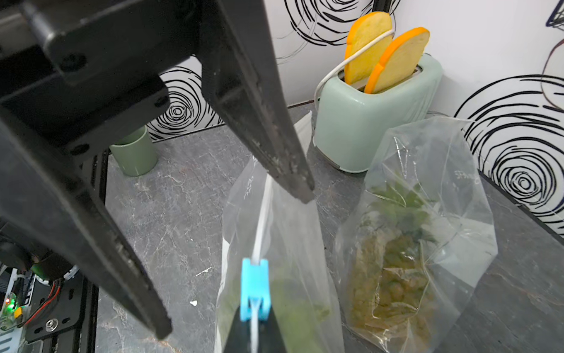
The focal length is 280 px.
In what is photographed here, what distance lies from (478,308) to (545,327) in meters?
0.074

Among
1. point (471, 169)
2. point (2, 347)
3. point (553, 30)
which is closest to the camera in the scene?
point (471, 169)

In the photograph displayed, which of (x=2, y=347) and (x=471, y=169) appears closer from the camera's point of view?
(x=471, y=169)

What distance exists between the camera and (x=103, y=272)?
6.9cm

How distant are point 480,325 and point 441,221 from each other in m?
0.160

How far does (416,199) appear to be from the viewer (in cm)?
36.8

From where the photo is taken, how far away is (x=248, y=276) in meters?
0.087

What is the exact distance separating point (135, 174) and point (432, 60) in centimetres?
61.2

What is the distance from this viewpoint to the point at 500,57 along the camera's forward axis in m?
0.523

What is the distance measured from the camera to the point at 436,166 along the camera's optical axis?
1.133ft

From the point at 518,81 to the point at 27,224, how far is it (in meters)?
0.665

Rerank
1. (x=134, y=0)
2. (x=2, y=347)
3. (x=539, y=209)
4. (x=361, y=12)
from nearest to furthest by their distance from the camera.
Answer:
(x=134, y=0) → (x=2, y=347) → (x=539, y=209) → (x=361, y=12)

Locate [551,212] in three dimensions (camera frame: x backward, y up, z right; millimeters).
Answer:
(-531, -54, 456)

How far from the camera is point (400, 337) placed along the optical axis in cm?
30.6

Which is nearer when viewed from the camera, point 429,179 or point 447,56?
point 429,179

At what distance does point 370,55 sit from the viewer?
0.497 m

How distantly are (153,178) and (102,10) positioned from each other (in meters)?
0.528

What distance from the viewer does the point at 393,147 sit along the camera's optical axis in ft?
1.297

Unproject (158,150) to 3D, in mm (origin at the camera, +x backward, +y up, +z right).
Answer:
(-602, 56, -282)

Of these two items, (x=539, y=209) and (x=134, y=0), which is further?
(x=539, y=209)

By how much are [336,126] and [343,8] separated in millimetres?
344

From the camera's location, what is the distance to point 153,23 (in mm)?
85

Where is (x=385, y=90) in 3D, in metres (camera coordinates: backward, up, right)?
(-0.488, 0.139, 0.174)
